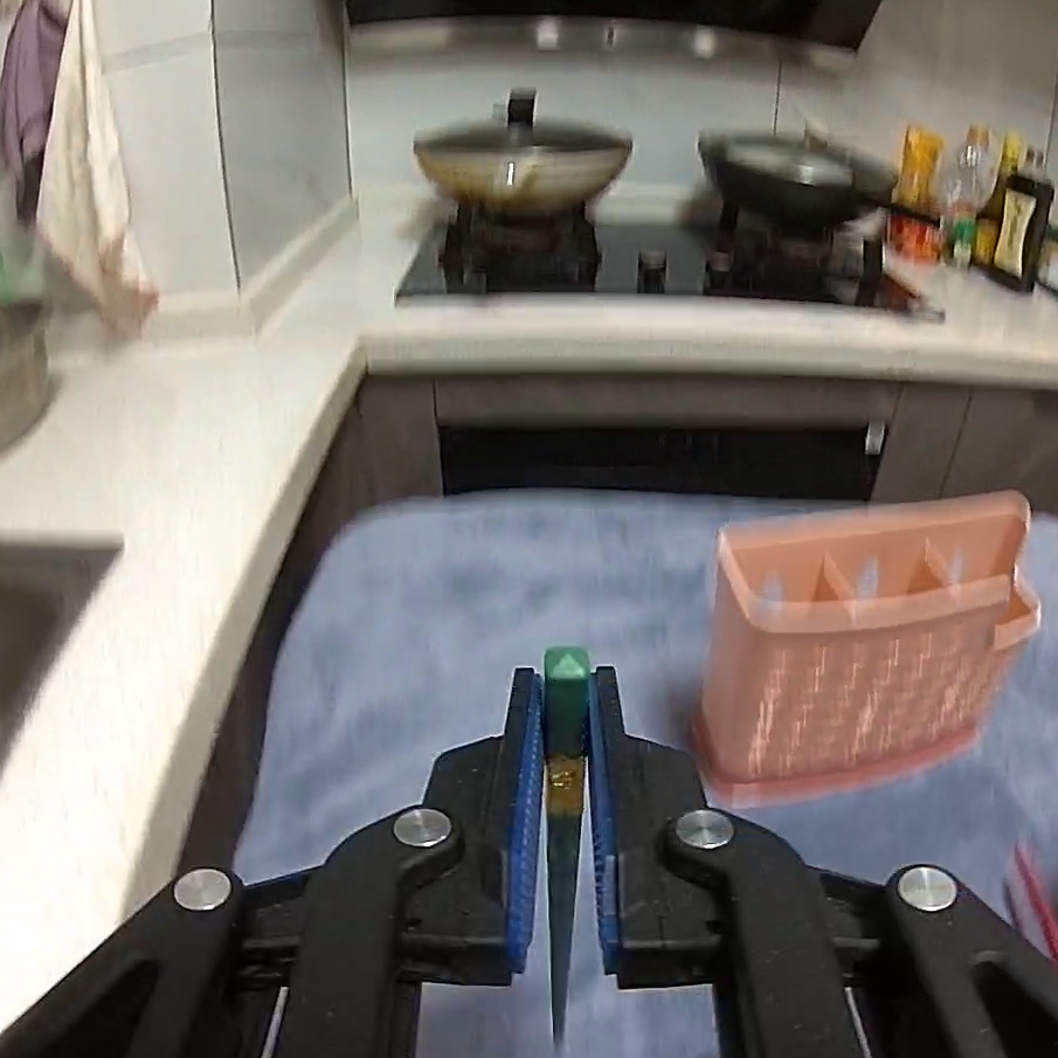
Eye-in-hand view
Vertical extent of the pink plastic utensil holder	14.1 cm
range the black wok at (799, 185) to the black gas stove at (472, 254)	47.6 cm
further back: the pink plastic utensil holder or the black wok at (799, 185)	the black wok
